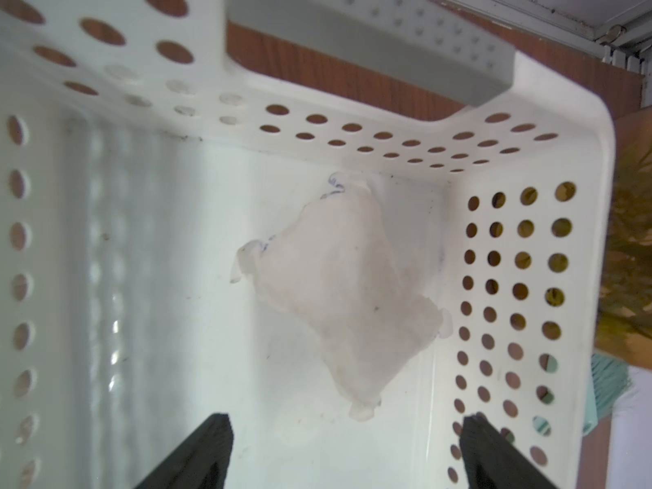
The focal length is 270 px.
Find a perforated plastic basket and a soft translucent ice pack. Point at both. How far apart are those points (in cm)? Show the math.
Perforated plastic basket: pixel (378, 139), depth ≈ 11.7 cm
Soft translucent ice pack: pixel (336, 296), depth ≈ 10.9 cm
Difference in the image plane ≈ 6.5 cm
Depth difference = 11.7 − 10.9 = 0.8 cm
Total distance = √(difference in the image plane² + depth difference²) = √(6.5² + 0.8²) = 6.5 cm
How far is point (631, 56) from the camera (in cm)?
28.3
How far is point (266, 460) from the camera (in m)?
0.145
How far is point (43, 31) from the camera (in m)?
0.067
